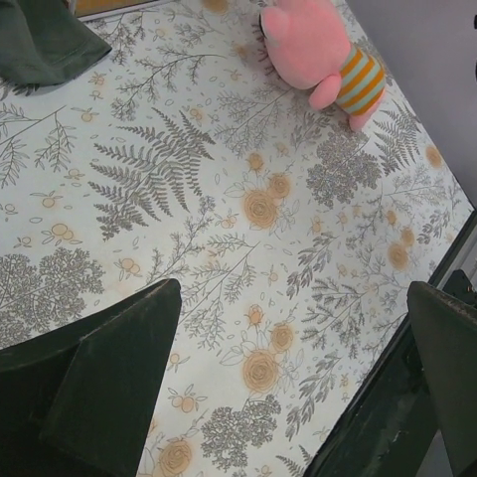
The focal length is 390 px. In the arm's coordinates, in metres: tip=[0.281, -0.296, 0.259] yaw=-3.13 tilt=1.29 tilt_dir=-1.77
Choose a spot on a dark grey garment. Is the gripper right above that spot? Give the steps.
Dark grey garment: at (39, 45)
Where the gripper would land: (137, 338)
Offset right in the picture ≈ -0.120 m
Offset up in the picture ≈ 0.238 m
Picture right, in the arm's axes = (cos(yaw), sin(yaw)) = (cos(-3.13), sin(-3.13)) = (-1.000, -0.012)
Picture up, in the arm's axes = (-sin(yaw), cos(yaw)) = (0.012, -1.000)
Move = offset right × picture right + offset up × picture up = -0.120 × (-1.000, -0.012) + 0.238 × (0.012, -1.000) = (0.123, -0.237) m
Goal = tip + move = (0.281, -0.296) + (0.123, -0.237) = (0.404, -0.533) m
Length of the move = √(0.123² + (-0.237)²) = 0.267 m
Lined up (within 0.02 m)? 0.267 ≥ 0.02, so no
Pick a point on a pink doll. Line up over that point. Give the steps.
Pink doll: at (312, 54)
Where the gripper would land: (137, 338)
Offset right in the picture ≈ 0.130 m
Offset up in the picture ≈ 0.321 m
Picture right, in the arm's axes = (cos(yaw), sin(yaw)) = (cos(-3.13), sin(-3.13)) = (-1.000, -0.012)
Picture up, in the arm's axes = (-sin(yaw), cos(yaw)) = (0.012, -1.000)
Move = offset right × picture right + offset up × picture up = 0.130 × (-1.000, -0.012) + 0.321 × (0.012, -1.000) = (-0.126, -0.323) m
Goal = tip + move = (0.281, -0.296) + (-0.126, -0.323) = (0.155, -0.619) m
Length of the move = √((-0.126)² + (-0.323)²) = 0.347 m
Lined up already (within 0.02 m)? 0.347 ≥ 0.02, so no
